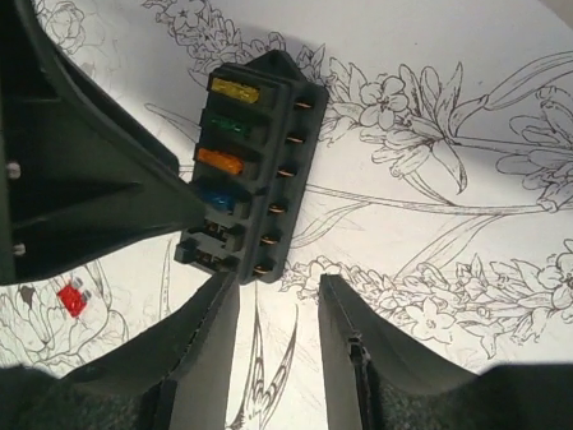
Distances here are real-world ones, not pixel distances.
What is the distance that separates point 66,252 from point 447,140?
15.2 cm

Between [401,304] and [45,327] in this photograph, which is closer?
[401,304]

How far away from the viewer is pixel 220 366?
110 mm

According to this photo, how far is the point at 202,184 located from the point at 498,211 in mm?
126

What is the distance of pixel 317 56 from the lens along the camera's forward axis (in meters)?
0.221

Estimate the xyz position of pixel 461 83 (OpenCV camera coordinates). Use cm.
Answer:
(6.9, -5.2, 19.8)

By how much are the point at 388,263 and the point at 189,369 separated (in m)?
0.158

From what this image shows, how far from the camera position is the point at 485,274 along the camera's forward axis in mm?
206

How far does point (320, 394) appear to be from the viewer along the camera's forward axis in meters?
0.249

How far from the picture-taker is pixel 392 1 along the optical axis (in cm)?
20.4

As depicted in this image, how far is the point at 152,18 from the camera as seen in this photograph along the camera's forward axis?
0.831ft

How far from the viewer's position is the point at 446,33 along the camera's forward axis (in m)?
0.197

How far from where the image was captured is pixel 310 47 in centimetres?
22.1

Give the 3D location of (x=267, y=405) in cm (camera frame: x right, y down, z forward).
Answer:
(-1.0, 10.1, 26.4)

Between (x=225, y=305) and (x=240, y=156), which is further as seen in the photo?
(x=240, y=156)

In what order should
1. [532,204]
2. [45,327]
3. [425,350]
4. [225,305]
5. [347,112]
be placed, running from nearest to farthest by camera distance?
[425,350] → [225,305] → [532,204] → [347,112] → [45,327]

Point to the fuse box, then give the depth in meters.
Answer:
[249, 176], 0.210 meters

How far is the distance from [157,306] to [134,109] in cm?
11.0
